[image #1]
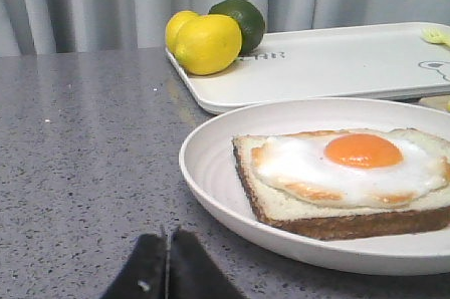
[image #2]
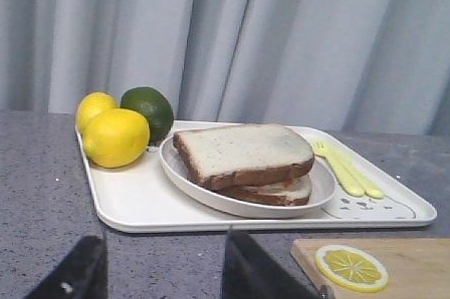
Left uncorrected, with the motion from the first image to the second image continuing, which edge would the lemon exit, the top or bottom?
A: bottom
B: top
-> A
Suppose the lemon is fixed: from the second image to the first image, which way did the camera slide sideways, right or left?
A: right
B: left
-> B
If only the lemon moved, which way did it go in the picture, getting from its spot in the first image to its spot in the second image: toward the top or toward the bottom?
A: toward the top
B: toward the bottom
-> B
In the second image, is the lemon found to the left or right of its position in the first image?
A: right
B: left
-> B
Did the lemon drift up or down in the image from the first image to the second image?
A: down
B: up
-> A
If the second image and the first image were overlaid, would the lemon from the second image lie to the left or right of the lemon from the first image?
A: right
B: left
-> B
